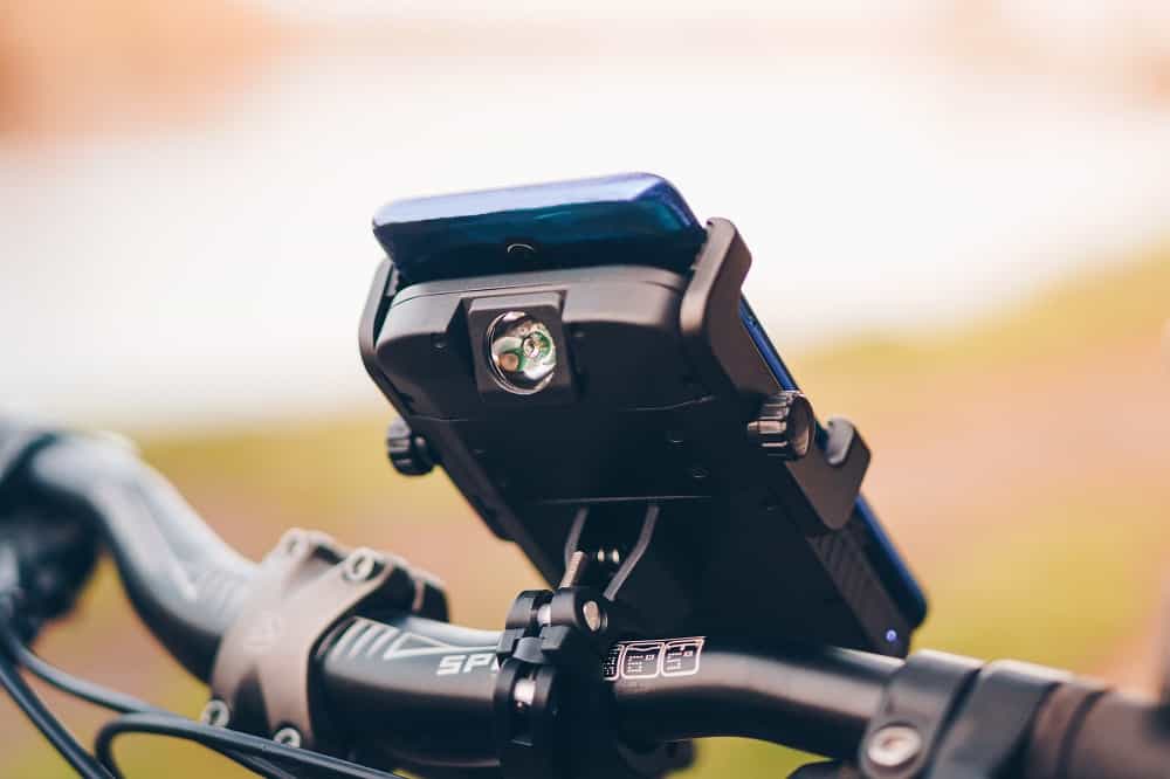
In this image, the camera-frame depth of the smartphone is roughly 41.1 cm.
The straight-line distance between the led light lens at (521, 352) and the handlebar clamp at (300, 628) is 10.0 cm.
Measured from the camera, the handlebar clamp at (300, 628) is 47.8 cm away.
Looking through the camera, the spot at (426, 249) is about 42.8 cm away.
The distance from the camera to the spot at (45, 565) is 57.7 cm.
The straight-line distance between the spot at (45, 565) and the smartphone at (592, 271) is 23.6 cm.
